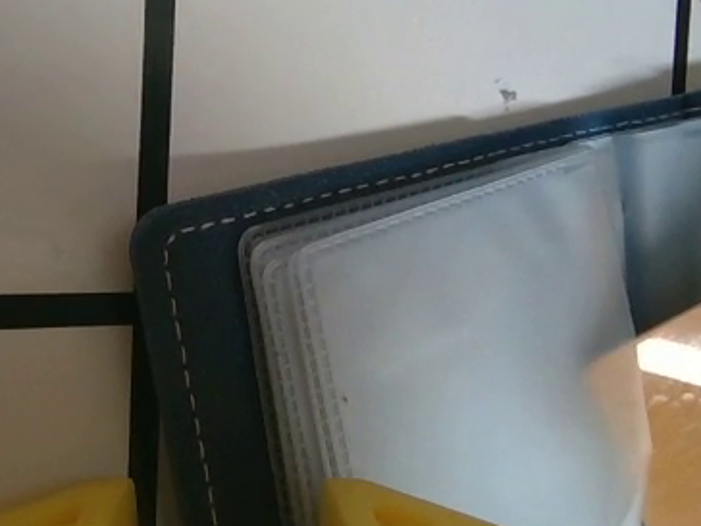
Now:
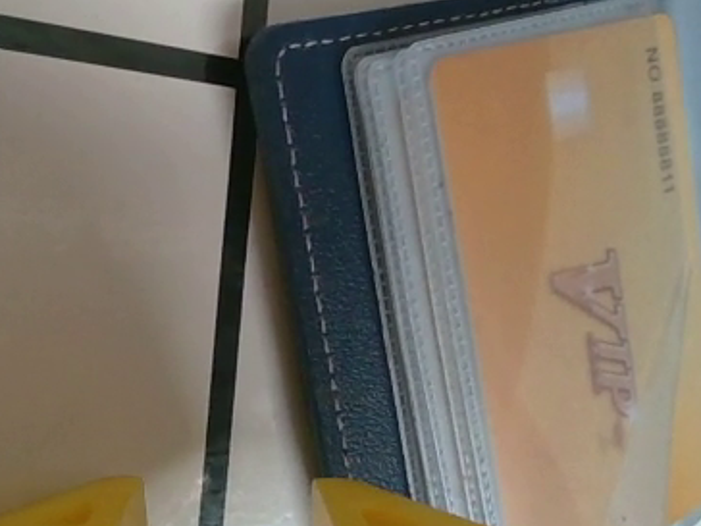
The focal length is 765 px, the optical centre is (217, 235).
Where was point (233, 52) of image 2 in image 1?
[129, 283]
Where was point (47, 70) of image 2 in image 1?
out of view
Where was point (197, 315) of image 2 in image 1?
out of view
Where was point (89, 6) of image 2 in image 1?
out of view
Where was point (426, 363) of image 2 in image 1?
out of view
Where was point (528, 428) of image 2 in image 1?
out of view
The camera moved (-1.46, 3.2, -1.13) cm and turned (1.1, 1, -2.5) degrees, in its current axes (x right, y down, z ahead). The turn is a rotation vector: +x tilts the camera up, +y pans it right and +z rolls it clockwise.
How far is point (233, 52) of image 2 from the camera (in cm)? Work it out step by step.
In image 1: (129, 283)
Lens distortion: small
With the camera's turn undone = (129, 283) rotated by (-1.1, -1, 2.5) degrees = (113, 294)
Parallax in y = 294 - 52 = 242 px
Pixels from centre = 294 - 235 = 59 px
Depth = (focal length * move down - pixels from centre * move ahead) / parallax = (765 * 3.2 - 59 * (-1.13)) / 242 = (2448 - (-66.67)) / 242 = 2514.67 / 242 = 10.4 cm
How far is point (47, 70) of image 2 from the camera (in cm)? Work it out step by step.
In image 1: out of view, so can't triangulate
Estimated depth ≈ 9.2 cm
